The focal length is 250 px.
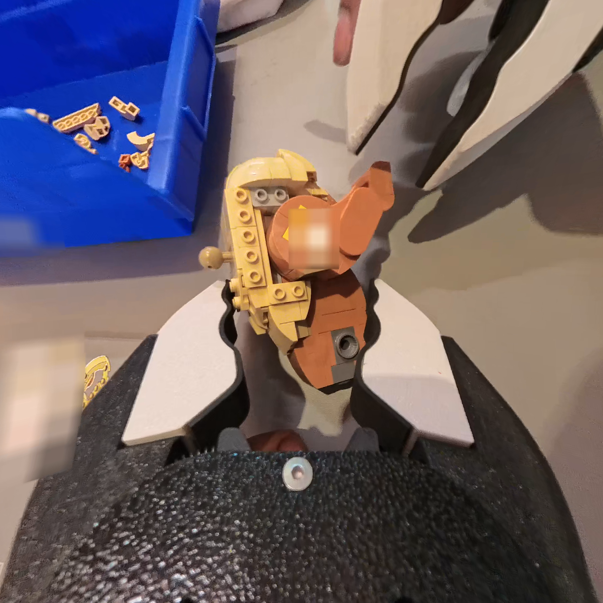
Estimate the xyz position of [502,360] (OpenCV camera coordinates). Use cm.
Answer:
(10.3, 3.0, 13.0)

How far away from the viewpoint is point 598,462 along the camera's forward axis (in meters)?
0.113

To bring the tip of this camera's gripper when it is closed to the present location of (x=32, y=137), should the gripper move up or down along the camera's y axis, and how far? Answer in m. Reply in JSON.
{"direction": "up", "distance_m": 0.048}

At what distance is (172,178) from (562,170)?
22.4 centimetres

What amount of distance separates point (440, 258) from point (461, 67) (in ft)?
0.485

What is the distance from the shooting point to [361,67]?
0.295 ft

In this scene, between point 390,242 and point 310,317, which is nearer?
point 310,317

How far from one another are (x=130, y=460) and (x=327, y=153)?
198 mm

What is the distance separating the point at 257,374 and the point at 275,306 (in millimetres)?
66

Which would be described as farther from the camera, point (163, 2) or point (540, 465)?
point (163, 2)

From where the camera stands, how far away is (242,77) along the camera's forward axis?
0.217m

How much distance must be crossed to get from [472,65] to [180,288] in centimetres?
22.2

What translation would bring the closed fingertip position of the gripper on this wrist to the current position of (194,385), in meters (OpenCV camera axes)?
(-0.029, 0.034, -0.072)

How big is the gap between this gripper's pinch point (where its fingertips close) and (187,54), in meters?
0.159

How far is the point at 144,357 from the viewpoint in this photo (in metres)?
0.079

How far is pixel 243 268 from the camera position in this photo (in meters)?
0.097

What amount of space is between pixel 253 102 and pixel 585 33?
196mm

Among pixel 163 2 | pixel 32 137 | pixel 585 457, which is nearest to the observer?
pixel 32 137

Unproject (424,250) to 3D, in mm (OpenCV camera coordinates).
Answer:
(74, -31, 152)

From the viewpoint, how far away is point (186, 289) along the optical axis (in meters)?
0.174

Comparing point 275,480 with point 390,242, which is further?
point 390,242

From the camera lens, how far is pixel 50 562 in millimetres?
41

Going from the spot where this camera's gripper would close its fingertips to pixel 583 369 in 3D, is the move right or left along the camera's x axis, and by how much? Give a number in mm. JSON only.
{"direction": "right", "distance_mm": 138}

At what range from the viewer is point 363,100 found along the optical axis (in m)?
0.094

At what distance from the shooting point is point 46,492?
49 mm

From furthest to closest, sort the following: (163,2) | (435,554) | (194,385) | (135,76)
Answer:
(135,76) → (163,2) → (194,385) → (435,554)

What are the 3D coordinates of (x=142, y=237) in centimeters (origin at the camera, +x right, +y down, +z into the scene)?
(-11.5, -4.6, 18.2)
